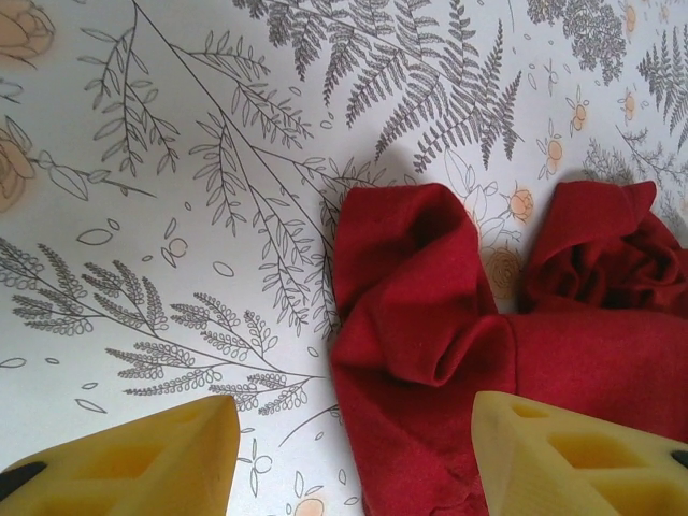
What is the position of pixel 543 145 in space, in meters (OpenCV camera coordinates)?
(0.110, -0.064, 0.234)

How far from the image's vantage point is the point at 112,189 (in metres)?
0.126

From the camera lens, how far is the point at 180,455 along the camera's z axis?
0.066 meters

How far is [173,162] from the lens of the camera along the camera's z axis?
0.135 meters

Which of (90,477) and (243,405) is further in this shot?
(243,405)

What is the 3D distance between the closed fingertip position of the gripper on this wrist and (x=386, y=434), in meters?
0.062

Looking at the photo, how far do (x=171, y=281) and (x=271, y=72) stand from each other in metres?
0.082

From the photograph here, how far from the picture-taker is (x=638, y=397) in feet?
0.594

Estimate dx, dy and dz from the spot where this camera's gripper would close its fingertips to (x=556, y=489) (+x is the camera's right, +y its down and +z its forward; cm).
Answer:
(2.7, -0.2, -3.6)

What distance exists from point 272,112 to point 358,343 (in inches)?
3.53

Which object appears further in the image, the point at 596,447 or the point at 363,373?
the point at 363,373

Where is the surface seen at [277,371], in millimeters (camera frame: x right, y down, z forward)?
(-26, 42, 155)

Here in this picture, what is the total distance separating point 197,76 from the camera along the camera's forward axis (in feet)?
0.453

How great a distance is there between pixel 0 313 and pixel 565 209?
24.7 cm

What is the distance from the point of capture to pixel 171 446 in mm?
68

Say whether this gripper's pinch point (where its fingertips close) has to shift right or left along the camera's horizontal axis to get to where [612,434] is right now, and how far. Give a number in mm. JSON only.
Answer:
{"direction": "right", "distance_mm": 42}

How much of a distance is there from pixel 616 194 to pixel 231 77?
0.695ft

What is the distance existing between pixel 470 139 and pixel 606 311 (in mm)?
102

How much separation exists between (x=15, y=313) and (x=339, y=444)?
12.0 centimetres

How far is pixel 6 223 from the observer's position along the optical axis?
0.113m

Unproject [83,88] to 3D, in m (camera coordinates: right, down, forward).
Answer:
(-0.078, -0.050, 0.122)

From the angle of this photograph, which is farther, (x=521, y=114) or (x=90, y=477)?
(x=521, y=114)

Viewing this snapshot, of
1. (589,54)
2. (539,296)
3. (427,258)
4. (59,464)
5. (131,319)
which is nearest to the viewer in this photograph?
(59,464)

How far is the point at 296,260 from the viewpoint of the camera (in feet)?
0.518

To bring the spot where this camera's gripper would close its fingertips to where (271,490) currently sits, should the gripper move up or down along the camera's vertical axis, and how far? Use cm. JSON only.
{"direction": "down", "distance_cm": 5.2}

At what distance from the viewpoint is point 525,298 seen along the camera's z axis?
0.218 metres

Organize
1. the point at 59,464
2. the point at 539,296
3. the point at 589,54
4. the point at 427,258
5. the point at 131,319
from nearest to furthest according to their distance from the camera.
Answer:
the point at 59,464
the point at 131,319
the point at 427,258
the point at 539,296
the point at 589,54
